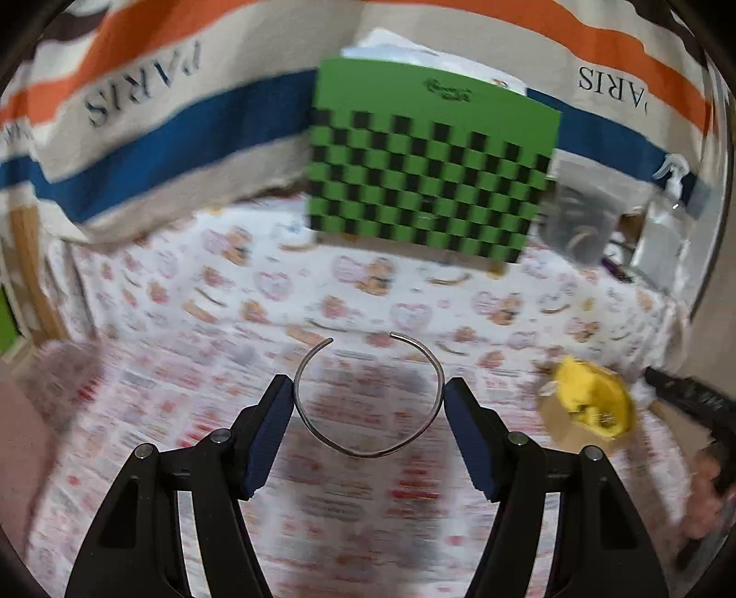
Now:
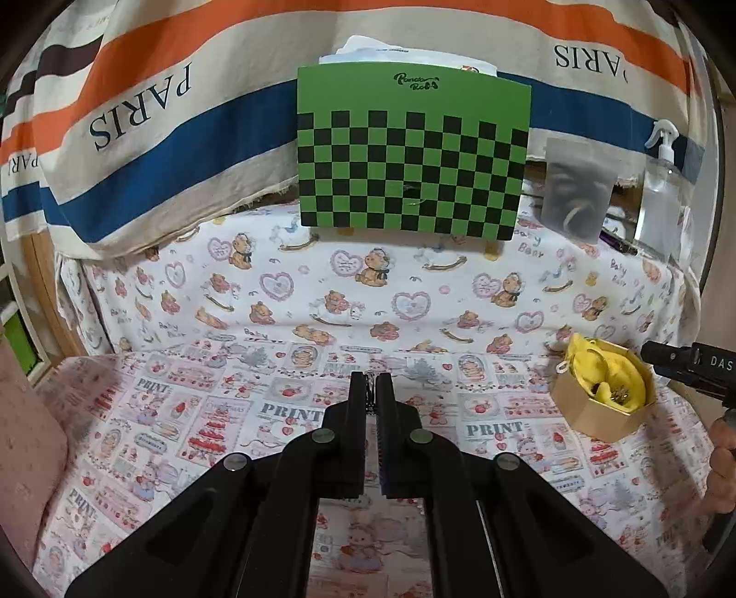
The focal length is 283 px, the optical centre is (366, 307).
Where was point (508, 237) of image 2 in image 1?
[515, 260]
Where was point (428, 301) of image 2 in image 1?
[426, 314]
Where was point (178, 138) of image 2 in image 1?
[181, 120]
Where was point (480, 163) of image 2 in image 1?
[499, 184]
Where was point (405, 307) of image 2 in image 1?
[403, 318]
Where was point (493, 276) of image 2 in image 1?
[494, 294]
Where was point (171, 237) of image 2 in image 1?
[165, 224]
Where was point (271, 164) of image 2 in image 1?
[278, 158]
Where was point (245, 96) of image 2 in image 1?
[258, 83]
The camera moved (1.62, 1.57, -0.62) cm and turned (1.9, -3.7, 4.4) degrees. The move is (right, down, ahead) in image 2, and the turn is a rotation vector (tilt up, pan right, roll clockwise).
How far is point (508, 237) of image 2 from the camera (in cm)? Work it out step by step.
Same point in image 1: (515, 260)
Lens distortion: too large to triangulate
Depth by eye ~ 20.5 cm
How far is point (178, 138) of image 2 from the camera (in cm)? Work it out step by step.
Same point in image 1: (181, 120)
Lens distortion: too large to triangulate
Depth by eye ~ 18.3 cm
